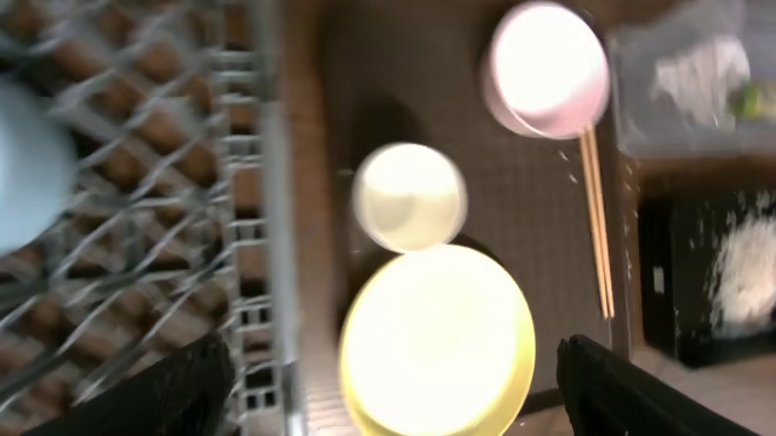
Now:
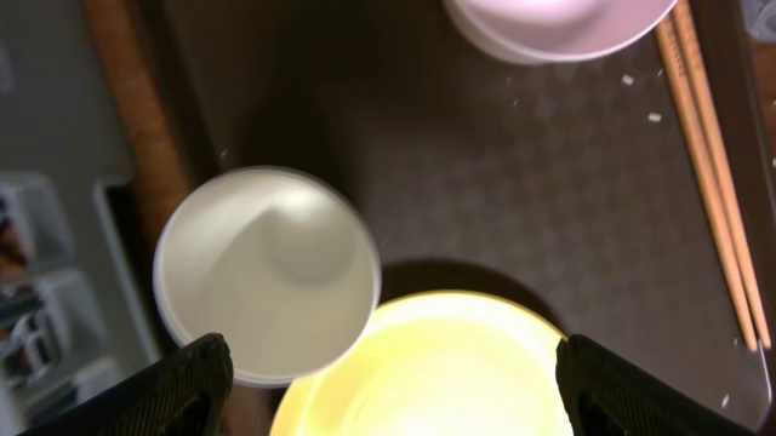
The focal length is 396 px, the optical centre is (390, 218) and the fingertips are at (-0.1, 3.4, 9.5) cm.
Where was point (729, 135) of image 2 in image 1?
[605, 196]
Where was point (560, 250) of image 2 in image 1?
[517, 242]
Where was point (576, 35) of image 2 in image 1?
[544, 125]
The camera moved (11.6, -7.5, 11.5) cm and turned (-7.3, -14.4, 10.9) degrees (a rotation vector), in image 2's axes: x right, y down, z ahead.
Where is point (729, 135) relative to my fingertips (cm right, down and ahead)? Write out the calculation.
In image 1: (605, 196)
Lens distortion: small
Without the rotation = (605, 196) rotated by (7.3, 14.4, -10.9) degrees = (749, 74)
Disparity in y = 74 − 135 = -61 px
Pixels from centre = 74 − 218 = -144 px
Depth = (focal length × move down − pixels from centre × move ahead) ÷ disparity = (396 × (-7.5) − (-144) × 11.5) ÷ (-61) = (-2970 − (-1656)) ÷ (-61) = -1314 ÷ (-61) = 21.5 cm
Right of the camera ≈ 18.7 cm
Down from the camera ≈ -4.6 cm
Offset = (right, down, depth) − fingertips = (18.7, -4.6, 21.5) − (-0.1, 3.4, 9.5) = (18.8, -8.0, 12.0) cm
Between the fingers? no
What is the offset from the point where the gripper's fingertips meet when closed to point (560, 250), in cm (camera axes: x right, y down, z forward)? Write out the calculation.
In image 1: (517, 242)
Lens distortion: small
Without the rotation = (517, 242) rotated by (7.3, 14.4, -10.9) degrees = (637, 153)
Disparity in y = 153 − 250 = -97 px
Pixels from centre = 153 − 218 = -65 px
Depth = (focal length × move down − pixels from centre × move ahead) ÷ disparity = (396 × (-7.5) − (-65) × 11.5) ÷ (-97) = (-2970 − (-747.5)) ÷ (-97) = -2222.5 ÷ (-97) = 22.9 cm
Right of the camera = (x − centre x) × depth ÷ focal length = (560 − 390) × 22.9 ÷ 396 = 9.8 cm
Down from the camera = (y − centre y) × depth ÷ focal length = (250 − 218) × 22.9 ÷ 396 = 1.9 cm
Offset = (right, down, depth) − fingertips = (9.8, 1.9, 22.9) − (-0.1, 3.4, 9.5) = (9.9, -1.5, 13.4) cm
Between the fingers? no
